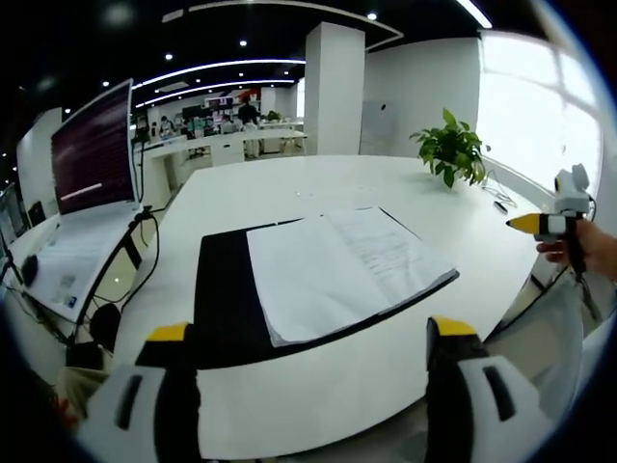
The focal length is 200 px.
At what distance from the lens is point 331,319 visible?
10.52 inches

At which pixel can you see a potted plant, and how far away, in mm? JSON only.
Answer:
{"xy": [451, 151], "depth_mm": 704}

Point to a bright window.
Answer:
[545, 106]

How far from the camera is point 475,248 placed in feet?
1.36

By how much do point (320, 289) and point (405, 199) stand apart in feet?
1.67

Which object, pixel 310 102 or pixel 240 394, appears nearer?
pixel 240 394

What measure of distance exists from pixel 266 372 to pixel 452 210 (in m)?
0.74

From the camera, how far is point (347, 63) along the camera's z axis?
2.19 m

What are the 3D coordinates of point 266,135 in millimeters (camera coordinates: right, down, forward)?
(-572, -1240, 2381)

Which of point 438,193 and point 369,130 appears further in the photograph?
point 369,130

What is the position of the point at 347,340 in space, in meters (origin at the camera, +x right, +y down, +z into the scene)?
(0.050, 0.148, 0.244)

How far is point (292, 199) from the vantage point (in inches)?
24.36

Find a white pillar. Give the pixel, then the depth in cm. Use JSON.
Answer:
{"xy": [333, 87], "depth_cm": 236.6}

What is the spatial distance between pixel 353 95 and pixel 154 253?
3.17 m

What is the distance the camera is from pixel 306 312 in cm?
27.9

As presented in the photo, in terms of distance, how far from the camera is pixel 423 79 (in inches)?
80.08

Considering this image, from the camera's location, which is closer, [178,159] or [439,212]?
[439,212]

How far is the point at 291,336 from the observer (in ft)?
0.81

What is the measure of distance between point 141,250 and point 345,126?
3.14 meters

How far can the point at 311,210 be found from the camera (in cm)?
55.3

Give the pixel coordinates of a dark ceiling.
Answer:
(241, 33)
